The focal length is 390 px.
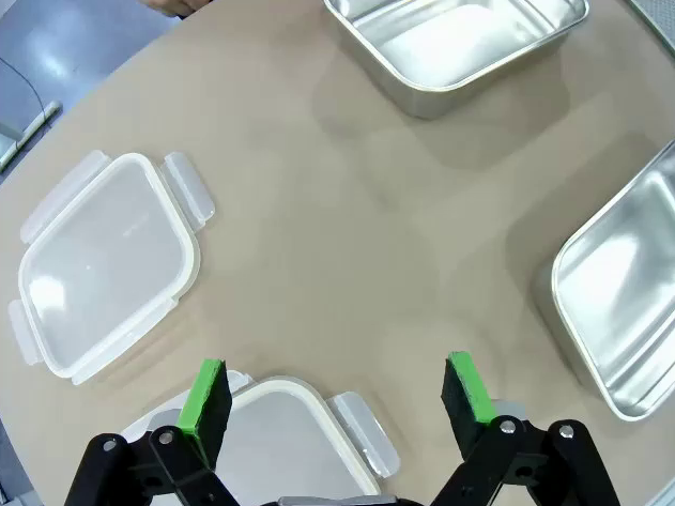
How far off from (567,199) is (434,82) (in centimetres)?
12.9

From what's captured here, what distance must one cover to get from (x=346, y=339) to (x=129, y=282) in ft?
0.550

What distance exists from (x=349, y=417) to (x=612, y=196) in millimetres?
251

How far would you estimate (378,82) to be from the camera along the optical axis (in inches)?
10.36

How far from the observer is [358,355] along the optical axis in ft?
0.809

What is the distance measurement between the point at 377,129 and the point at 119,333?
242 millimetres

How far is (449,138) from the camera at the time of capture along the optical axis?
25.9cm

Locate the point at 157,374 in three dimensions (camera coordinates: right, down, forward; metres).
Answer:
(-0.134, 0.091, 0.259)

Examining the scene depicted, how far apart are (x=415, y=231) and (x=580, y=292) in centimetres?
12.6

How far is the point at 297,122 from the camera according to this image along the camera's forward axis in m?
0.272

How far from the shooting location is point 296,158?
0.879 ft

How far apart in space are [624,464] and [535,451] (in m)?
0.236

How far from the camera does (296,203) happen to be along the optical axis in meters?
0.264

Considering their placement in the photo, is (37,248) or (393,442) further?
(37,248)

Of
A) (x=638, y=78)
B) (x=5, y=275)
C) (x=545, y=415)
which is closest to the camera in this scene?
(x=545, y=415)

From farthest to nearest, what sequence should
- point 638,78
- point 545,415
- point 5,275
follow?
point 5,275 > point 638,78 > point 545,415

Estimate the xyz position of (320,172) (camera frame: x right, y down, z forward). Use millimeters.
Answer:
(-12, -56, 265)

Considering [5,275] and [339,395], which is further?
[5,275]

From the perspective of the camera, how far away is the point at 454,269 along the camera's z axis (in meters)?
0.247

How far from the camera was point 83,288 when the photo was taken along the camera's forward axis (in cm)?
27.1

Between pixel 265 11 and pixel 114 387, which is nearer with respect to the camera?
pixel 114 387

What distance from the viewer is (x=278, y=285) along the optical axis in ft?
0.846

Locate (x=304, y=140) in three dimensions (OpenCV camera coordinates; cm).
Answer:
(-2.4, -8.0, 26.9)
